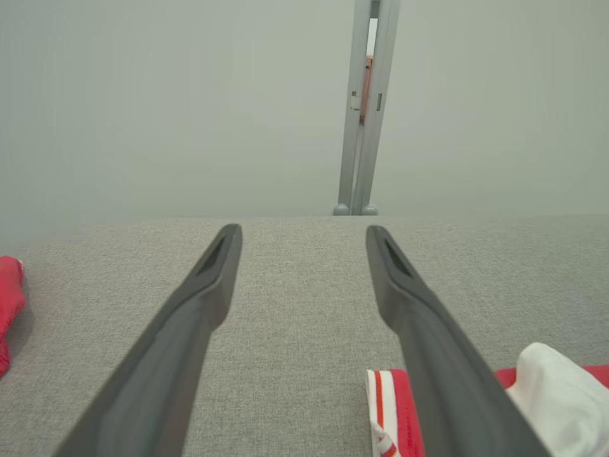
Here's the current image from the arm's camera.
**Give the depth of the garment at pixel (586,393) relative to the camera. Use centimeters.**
Looks like 16.9cm.

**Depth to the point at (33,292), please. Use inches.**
The depth is 11.3in.

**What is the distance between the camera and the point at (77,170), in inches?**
Close to 26.1in.

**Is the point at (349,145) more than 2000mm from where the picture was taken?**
no

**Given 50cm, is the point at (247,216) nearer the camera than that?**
no

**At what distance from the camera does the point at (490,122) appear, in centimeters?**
67.7cm.

